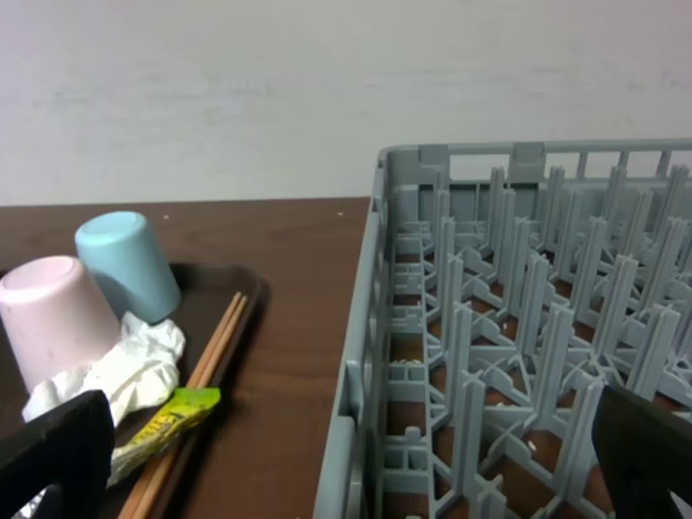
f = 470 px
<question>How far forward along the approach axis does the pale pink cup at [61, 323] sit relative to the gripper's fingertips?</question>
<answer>I'd say 190 mm.</answer>
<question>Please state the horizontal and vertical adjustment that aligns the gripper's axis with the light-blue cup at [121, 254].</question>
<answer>Shift 188 mm left and 80 mm down.</answer>
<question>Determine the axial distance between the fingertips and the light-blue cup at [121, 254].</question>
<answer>264 mm more.</answer>
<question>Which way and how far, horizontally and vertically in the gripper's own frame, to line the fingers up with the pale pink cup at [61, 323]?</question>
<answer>Move 198 mm left and 98 mm down.</answer>
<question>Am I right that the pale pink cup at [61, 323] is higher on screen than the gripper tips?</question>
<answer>Yes.</answer>
